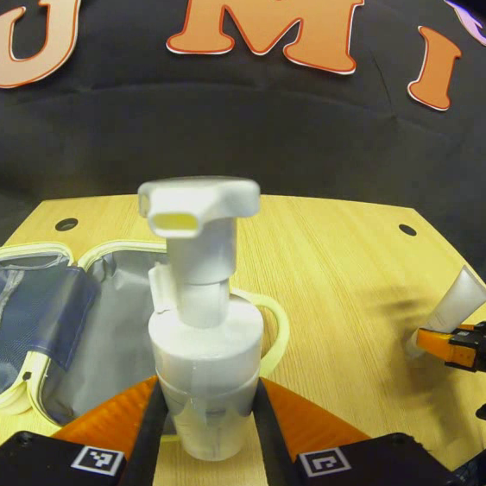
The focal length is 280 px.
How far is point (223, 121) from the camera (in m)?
0.476
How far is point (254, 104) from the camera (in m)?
0.440
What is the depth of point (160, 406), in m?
0.118
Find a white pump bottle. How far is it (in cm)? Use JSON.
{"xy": [205, 321], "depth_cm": 10.3}
